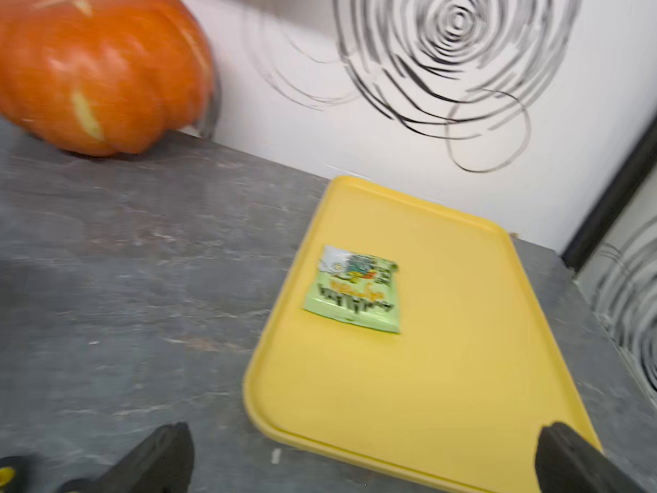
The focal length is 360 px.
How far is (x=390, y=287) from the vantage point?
357 mm

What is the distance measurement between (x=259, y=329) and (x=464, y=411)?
0.563ft

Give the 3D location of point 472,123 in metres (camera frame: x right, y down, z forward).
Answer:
(0.217, -0.171, 0.518)

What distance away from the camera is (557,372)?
31.7 cm

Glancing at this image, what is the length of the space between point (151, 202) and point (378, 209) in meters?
0.27

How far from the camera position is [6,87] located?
37.1 centimetres

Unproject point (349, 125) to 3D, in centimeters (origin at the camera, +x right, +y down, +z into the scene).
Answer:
(3.4, -17.2, 54.9)

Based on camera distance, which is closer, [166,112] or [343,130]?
[166,112]

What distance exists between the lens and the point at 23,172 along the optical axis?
0.40 meters

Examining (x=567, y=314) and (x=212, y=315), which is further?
(x=567, y=314)

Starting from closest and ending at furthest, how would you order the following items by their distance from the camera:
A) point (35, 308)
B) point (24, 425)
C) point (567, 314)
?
point (24, 425) → point (35, 308) → point (567, 314)

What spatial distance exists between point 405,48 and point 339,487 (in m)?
0.49

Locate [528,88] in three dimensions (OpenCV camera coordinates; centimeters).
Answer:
(28.6, -21.1, 48.5)

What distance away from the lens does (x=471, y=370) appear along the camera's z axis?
12.02 inches

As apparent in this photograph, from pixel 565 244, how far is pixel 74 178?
685 millimetres

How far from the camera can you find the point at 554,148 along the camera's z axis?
1.676 feet

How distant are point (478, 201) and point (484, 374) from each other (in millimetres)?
329

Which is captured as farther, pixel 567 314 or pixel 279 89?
pixel 279 89

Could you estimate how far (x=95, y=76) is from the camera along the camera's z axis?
1.201ft

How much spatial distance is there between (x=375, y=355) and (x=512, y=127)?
0.40 m

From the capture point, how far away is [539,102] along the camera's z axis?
48.9 cm

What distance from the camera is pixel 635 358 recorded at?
0.42 metres

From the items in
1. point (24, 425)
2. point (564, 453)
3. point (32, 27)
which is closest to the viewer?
point (564, 453)
